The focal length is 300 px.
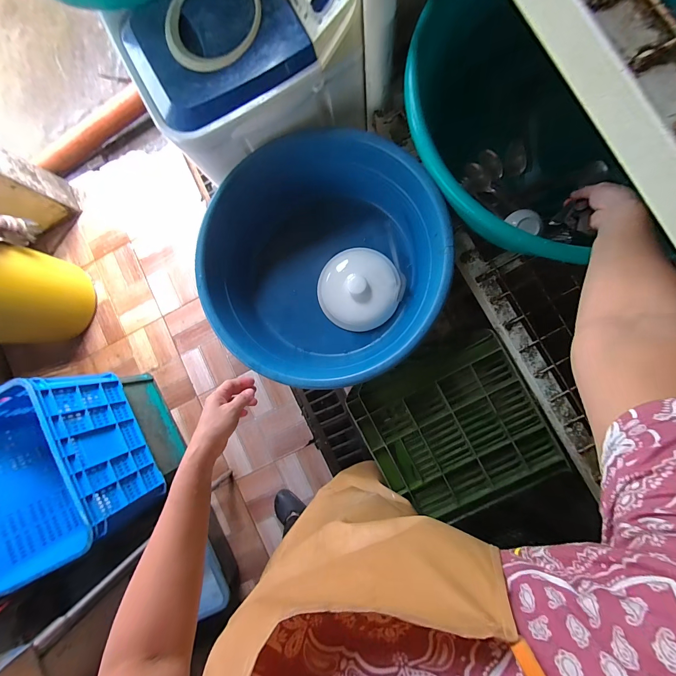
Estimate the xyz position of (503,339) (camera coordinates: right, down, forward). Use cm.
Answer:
(33.3, 0.2, 60.7)

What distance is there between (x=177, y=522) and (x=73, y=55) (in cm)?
209.9

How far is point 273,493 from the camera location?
1.253m

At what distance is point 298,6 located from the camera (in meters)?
0.489

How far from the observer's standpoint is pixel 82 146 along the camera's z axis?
52.39 inches

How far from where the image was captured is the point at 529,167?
57.2 centimetres

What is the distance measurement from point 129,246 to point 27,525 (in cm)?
106.5

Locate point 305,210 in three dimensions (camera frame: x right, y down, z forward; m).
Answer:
(-0.076, -0.295, 0.697)

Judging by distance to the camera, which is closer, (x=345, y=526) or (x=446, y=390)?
(x=345, y=526)

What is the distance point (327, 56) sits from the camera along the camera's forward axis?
50.5cm

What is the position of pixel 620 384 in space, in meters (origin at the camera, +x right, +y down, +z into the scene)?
(0.229, 0.037, 0.244)

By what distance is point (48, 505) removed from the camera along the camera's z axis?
101.4 centimetres

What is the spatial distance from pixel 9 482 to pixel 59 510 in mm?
175

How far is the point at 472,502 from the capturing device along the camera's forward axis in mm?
603

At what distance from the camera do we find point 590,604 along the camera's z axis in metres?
0.159

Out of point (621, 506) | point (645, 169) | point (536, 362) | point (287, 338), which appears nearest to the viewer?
point (621, 506)

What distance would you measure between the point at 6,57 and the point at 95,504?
6.688ft

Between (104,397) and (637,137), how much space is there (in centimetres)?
133.7

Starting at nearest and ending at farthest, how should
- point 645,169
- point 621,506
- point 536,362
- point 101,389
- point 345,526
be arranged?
point 621,506 < point 645,169 < point 345,526 < point 536,362 < point 101,389

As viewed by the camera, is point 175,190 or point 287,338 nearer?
point 287,338

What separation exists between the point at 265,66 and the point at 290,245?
32.3cm

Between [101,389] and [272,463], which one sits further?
[272,463]

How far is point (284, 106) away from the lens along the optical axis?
0.545m
